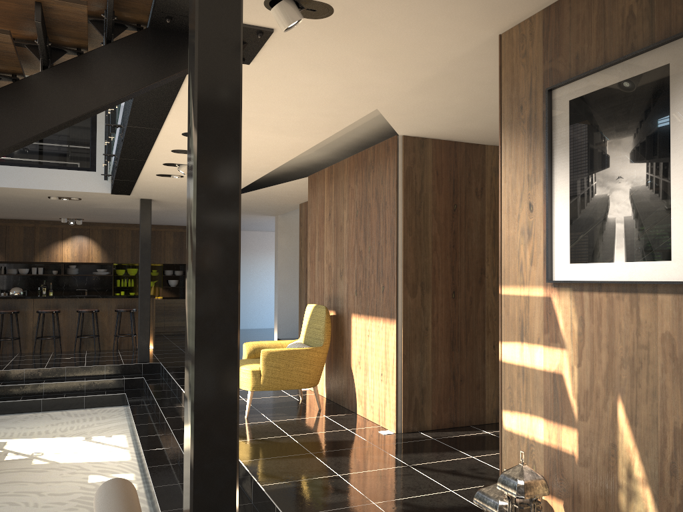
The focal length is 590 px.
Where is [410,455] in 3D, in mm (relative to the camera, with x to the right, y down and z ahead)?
(542, 1504, 4642)

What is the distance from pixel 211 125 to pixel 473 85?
7.68 feet

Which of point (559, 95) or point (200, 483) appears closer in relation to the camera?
point (200, 483)

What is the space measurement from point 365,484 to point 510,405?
1409 millimetres

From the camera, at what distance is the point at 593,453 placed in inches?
99.4

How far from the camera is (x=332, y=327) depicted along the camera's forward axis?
6.71 metres

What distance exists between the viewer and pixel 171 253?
1465 centimetres

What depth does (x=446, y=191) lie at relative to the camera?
5.54 meters

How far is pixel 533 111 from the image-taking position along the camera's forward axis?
114 inches

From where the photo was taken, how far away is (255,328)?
16326 millimetres

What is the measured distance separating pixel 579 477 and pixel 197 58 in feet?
7.72

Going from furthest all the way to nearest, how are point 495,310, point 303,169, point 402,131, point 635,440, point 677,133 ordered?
point 303,169 → point 495,310 → point 402,131 → point 635,440 → point 677,133

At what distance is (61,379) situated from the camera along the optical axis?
910cm

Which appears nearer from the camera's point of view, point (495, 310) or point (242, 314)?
point (495, 310)

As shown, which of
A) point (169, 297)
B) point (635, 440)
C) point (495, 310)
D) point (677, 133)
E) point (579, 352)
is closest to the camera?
point (677, 133)

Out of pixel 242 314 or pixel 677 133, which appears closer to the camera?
pixel 677 133

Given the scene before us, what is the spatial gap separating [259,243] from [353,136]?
32.9 ft

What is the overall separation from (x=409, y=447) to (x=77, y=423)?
5091 mm

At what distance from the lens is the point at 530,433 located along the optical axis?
2891 millimetres

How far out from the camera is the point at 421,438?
515 centimetres

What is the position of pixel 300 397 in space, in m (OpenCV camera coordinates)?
(-0.47, 1.53, 6.76)

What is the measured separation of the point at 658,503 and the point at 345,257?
4432 millimetres

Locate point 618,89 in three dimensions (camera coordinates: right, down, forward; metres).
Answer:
(1.13, -0.71, 2.41)
